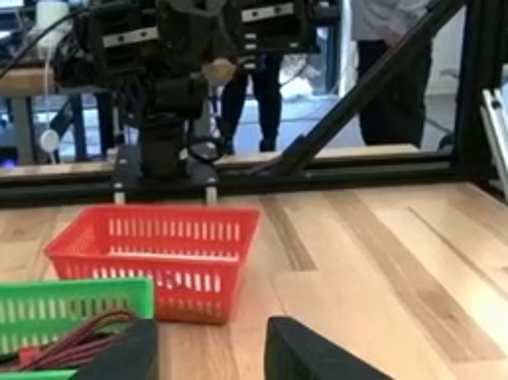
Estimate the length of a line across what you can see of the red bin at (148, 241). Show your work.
Physical span ≈ 15.4 cm
Edges: (47, 257), (240, 266)
Span in the image = √((240 - 47)² + (266 - 257)²) = 193 px
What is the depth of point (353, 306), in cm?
49.1
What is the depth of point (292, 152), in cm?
77.0
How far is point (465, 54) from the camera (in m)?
0.705
